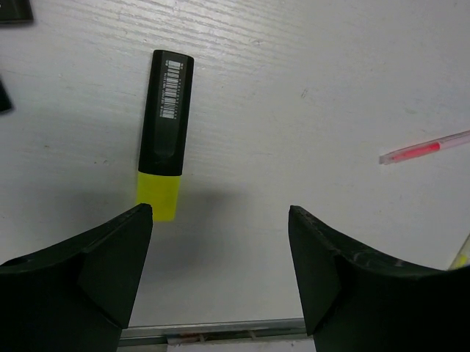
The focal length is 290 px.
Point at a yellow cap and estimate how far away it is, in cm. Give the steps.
Position in the image: (157, 191)
Endpoints: (136, 195), (177, 199)
Size in the image = √((177 − 136)² + (199 − 195)²) = 41 px
Real size ≈ 2.6 cm
Distance = focal length × real size / size in the image = 290 × 2.6 / 41 = 18.4 cm
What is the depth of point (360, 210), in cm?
25.7
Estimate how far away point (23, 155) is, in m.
0.169
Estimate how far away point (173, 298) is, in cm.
23.2
